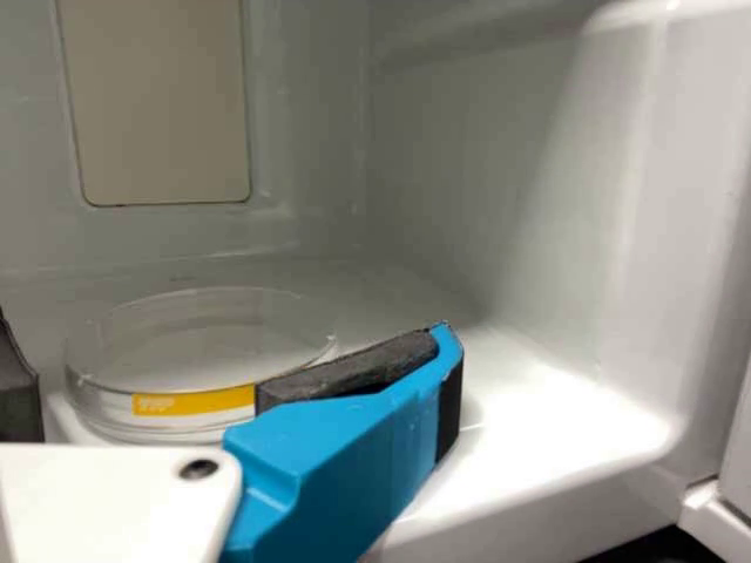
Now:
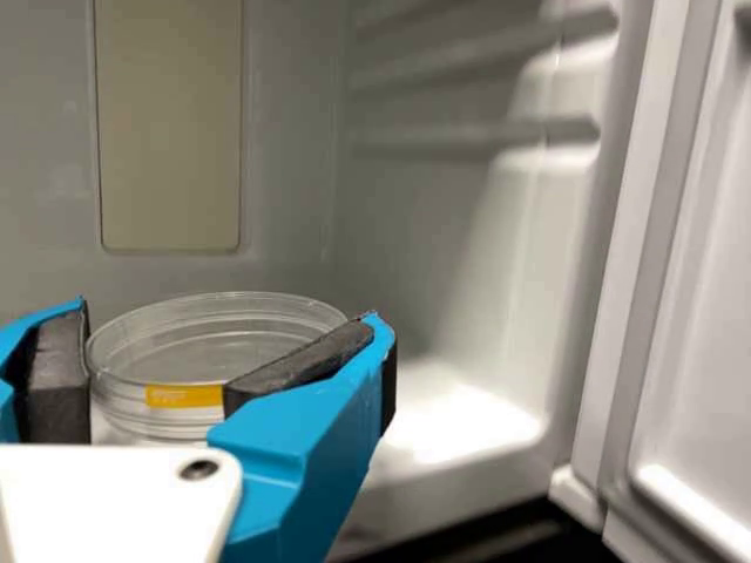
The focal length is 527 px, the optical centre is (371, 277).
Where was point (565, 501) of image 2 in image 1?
[705, 534]
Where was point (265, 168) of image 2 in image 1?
[275, 95]
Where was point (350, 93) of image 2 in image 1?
out of view
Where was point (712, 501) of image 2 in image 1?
out of view
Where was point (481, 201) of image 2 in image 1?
[566, 95]
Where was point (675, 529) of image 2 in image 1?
out of view
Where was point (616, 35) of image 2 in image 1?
out of view
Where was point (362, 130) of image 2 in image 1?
[393, 35]
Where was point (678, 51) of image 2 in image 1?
out of view
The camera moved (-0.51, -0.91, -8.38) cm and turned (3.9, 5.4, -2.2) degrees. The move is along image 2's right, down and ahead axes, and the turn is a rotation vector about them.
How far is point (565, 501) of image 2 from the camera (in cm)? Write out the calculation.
Same point in image 1: (705, 534)
Lens distortion: small
With the camera's turn undone = (705, 534) rotated by (-3.9, -5.4, 2.2) degrees = (639, 577)
Shift in y = 577 − 501 = 76 px
Pixels from centre = 577 − 277 = 300 px
Depth = (focal length × move down − pixels from centre × move ahead) / shift = (527 × (-0.91) − 300 × (-8.38)) / 76 = (-479.57 − (-2514)) / 76 = 2034.43 / 76 = 26.8 cm
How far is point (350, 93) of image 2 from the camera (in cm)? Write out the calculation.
Same point in image 1: out of view, so can't triangulate
Depth by eye ≈ 42.5 cm
